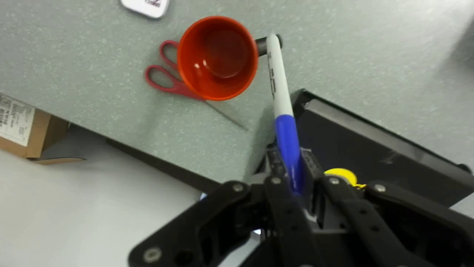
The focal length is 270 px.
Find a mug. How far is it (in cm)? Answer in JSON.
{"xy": [189, 52], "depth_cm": 32.3}
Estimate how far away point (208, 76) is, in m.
0.361
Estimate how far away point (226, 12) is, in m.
0.355
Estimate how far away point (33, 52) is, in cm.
39.7
